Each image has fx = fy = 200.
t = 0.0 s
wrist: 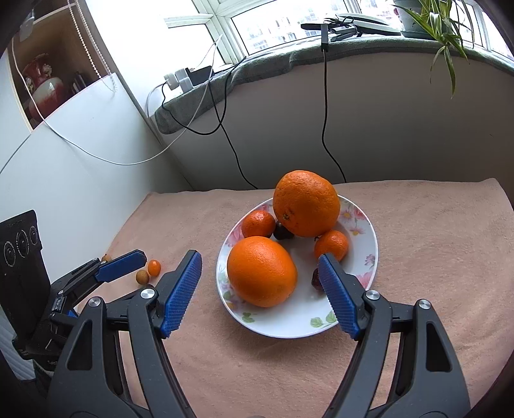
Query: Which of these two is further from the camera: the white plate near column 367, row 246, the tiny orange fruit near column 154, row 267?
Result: The tiny orange fruit
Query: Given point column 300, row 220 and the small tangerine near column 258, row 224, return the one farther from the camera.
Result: The small tangerine near column 258, row 224
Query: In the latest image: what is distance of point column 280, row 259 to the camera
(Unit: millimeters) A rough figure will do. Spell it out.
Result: One hundred seventy-four millimetres
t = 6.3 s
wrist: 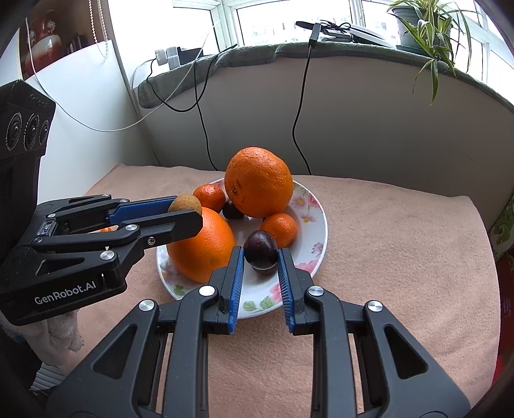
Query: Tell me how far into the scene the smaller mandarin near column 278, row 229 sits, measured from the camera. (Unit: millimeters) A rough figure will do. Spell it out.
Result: One hundred eighty-one millimetres
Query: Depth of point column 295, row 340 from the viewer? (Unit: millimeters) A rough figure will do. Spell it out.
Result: One hundred thirty-four millimetres
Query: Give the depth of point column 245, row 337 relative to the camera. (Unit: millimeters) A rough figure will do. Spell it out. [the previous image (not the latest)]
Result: One hundred seventy-nine millimetres
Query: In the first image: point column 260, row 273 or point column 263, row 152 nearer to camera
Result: Point column 260, row 273
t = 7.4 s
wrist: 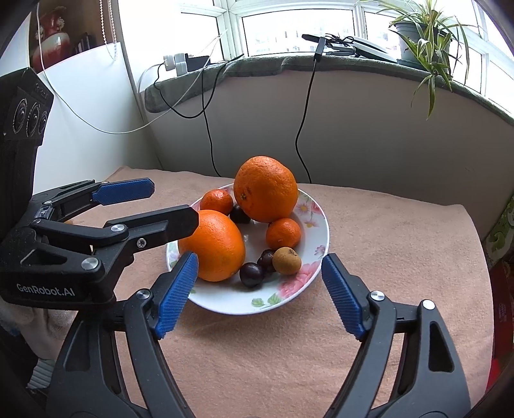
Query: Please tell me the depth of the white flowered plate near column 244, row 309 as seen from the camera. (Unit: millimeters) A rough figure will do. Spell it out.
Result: One hundred forty-eight millimetres
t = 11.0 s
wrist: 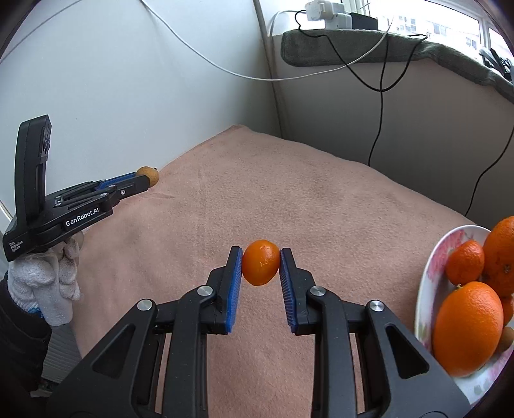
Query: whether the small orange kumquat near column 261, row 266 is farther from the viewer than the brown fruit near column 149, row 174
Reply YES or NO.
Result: NO
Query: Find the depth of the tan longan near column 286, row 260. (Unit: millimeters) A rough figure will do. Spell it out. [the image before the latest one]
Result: One hundred seventy millimetres
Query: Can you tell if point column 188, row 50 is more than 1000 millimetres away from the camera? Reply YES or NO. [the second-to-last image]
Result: NO
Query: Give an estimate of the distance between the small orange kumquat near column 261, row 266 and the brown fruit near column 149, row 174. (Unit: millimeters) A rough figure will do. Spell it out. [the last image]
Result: One hundred seventy-two millimetres
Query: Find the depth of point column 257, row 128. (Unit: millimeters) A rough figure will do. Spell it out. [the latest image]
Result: Four hundred sixty-five millimetres
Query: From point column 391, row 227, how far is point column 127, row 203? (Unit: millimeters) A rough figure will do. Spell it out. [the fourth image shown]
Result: Three hundred ninety-two millimetres
